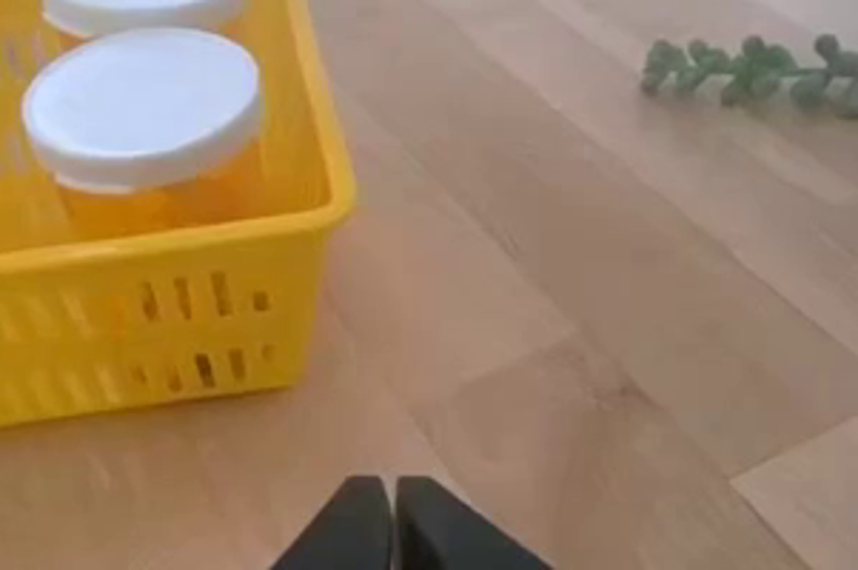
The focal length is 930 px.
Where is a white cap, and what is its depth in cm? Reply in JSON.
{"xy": [143, 104], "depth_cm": 17.7}
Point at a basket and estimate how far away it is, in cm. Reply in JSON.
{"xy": [41, 332], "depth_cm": 18.5}
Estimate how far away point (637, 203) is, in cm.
25.1
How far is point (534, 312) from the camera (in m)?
0.227
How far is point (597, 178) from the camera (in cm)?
26.0
